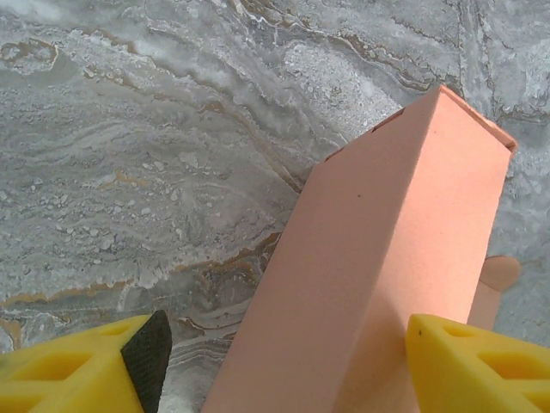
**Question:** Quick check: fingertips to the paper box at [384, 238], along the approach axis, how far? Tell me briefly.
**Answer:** 1.9 cm more.

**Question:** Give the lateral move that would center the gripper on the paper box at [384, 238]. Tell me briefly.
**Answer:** 3.0 cm to the right or so.

